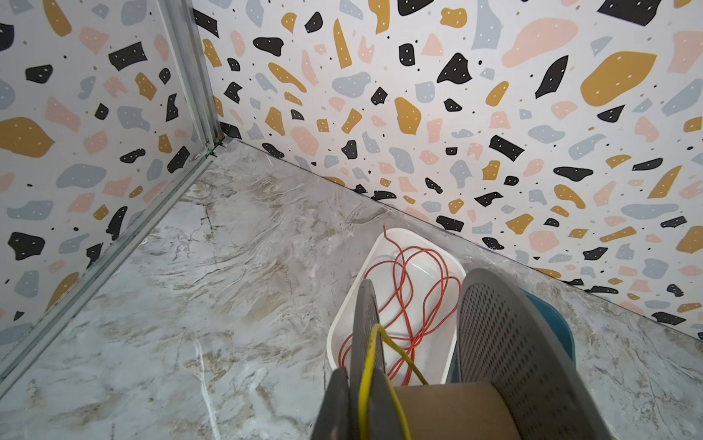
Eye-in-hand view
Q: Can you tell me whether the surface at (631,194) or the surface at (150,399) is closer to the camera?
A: the surface at (150,399)
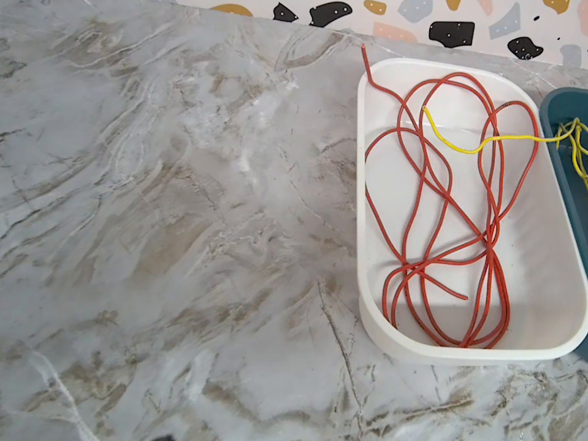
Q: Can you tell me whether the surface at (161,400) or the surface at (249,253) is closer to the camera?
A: the surface at (161,400)
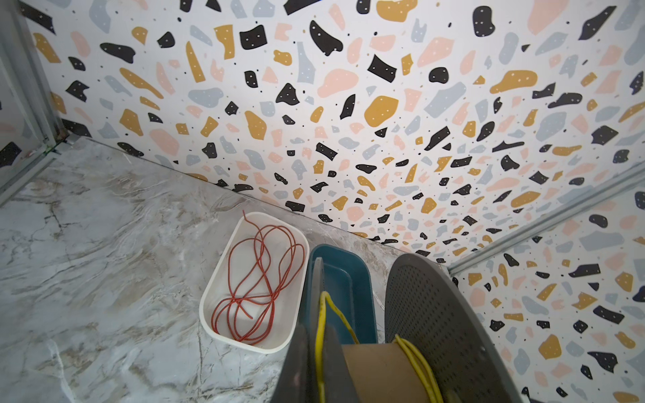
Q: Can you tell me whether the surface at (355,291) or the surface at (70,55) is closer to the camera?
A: the surface at (70,55)
